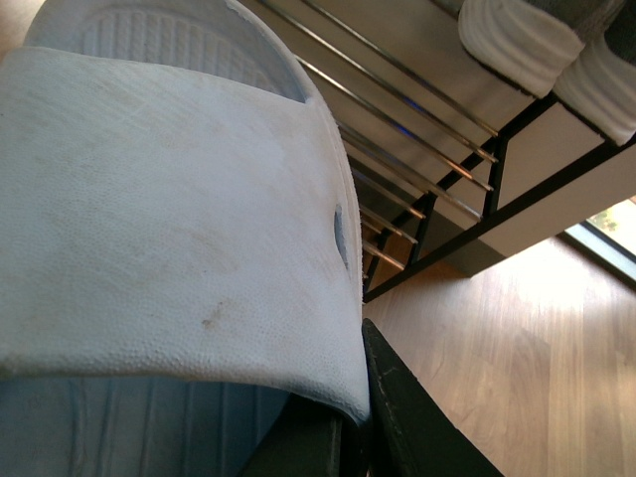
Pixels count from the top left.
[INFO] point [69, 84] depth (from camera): 6.9 cm.
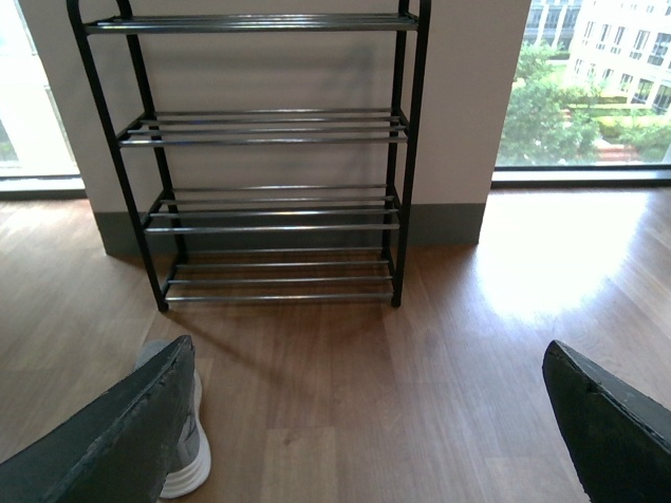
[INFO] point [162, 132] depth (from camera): 75.7 cm.
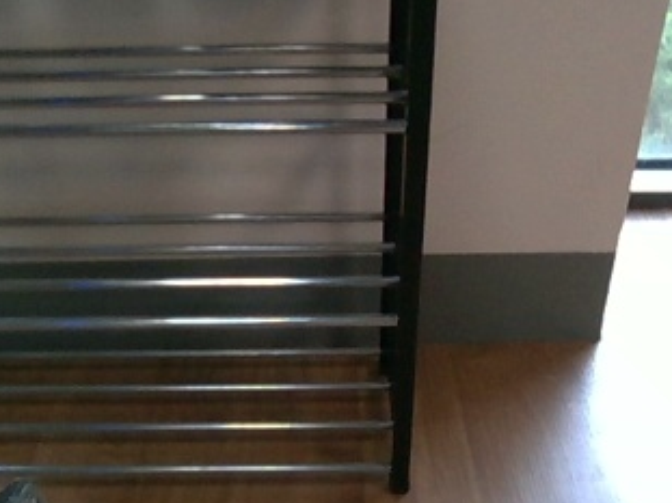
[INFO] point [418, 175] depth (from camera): 65.5 cm.
